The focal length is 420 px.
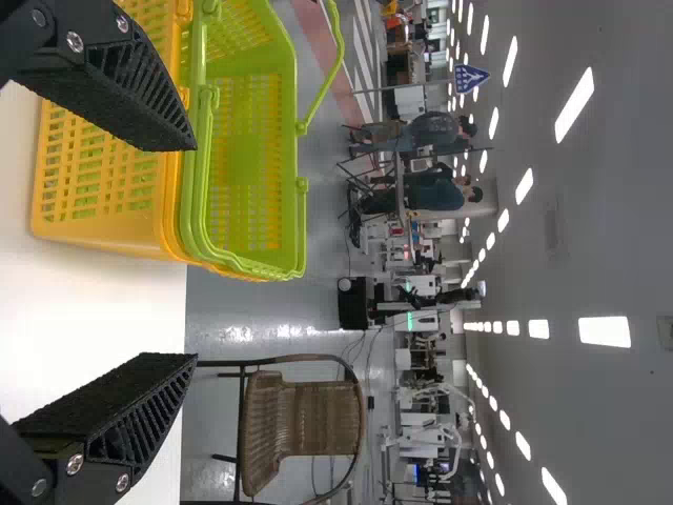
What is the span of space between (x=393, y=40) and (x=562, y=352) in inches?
238.38

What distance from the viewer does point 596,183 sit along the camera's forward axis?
13.288 feet

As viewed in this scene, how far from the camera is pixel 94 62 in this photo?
11.8 cm

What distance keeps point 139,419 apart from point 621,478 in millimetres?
5014

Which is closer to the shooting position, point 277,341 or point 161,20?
point 161,20

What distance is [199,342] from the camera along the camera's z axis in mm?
1944

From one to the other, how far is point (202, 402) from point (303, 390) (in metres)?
0.491

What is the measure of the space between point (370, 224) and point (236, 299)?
167.45 inches

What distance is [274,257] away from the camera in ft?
1.844

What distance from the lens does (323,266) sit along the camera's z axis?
4.130m

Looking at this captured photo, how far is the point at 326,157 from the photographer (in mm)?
4607

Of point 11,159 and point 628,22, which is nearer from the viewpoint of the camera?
point 11,159

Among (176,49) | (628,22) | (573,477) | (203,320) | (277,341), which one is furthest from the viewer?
(573,477)

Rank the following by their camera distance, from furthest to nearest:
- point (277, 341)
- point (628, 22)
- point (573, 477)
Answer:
point (573, 477) > point (628, 22) > point (277, 341)

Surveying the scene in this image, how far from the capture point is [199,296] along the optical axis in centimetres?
197.1

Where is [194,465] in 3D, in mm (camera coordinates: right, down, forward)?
(-656, 963, 1834)

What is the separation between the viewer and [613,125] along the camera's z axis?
3674 millimetres

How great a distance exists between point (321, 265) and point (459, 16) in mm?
5960

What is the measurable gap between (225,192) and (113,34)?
1.562 feet

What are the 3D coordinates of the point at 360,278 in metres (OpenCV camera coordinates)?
(0.214, 0.318, 4.689)

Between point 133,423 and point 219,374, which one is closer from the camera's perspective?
point 133,423

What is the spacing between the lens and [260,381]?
1603 millimetres

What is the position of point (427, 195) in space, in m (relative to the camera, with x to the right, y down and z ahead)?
(1.157, -0.739, 5.567)
